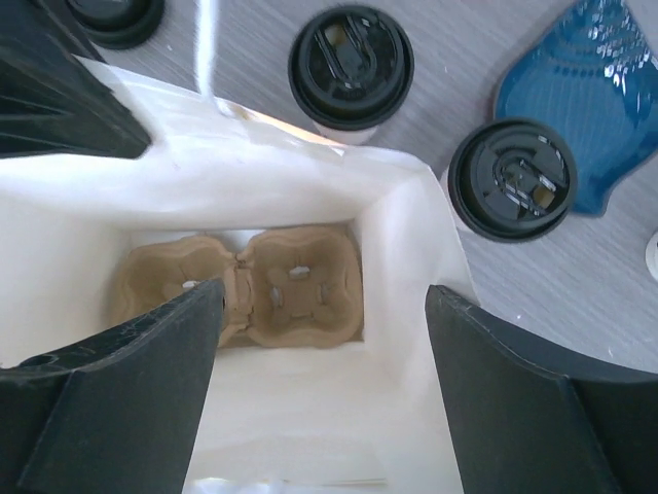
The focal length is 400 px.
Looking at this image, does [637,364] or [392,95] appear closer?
[392,95]

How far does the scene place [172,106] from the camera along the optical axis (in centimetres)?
14.8

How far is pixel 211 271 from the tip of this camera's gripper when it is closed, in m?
0.188

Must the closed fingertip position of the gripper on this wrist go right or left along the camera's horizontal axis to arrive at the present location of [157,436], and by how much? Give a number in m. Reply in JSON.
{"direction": "left", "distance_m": 0.038}

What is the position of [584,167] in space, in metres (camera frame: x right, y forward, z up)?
(0.237, 0.372, 0.074)

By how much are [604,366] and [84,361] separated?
0.098 metres

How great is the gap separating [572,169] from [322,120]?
0.172m

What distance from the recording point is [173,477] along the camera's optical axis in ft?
0.345

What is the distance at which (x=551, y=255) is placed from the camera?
389mm

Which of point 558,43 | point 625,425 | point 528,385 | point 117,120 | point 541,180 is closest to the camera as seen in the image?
point 625,425

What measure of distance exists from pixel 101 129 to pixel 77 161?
48 mm

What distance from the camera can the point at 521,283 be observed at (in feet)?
1.278

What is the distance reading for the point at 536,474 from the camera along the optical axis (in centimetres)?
7.5

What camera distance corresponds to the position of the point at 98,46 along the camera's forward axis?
39.3cm

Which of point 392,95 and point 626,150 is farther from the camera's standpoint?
point 626,150

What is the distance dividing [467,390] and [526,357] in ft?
0.100

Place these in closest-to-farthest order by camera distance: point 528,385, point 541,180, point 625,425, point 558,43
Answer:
point 625,425 < point 528,385 < point 541,180 < point 558,43

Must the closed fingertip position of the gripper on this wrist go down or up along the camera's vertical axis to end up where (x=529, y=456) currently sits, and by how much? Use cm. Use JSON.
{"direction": "down", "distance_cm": 2.1}

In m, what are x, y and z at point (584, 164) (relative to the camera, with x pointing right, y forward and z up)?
(0.237, 0.372, 0.077)

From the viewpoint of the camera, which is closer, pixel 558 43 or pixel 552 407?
pixel 552 407

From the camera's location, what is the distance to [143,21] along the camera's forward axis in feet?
1.229

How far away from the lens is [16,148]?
5.40 inches

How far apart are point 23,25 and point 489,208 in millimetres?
252

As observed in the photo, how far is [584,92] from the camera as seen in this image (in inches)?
14.58

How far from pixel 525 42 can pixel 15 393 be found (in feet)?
1.525

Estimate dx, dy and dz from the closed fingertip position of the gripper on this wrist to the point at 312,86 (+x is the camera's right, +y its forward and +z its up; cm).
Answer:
(-1.0, 12.1, 12.5)

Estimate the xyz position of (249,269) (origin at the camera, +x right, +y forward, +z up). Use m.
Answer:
(-0.063, 0.315, -0.018)
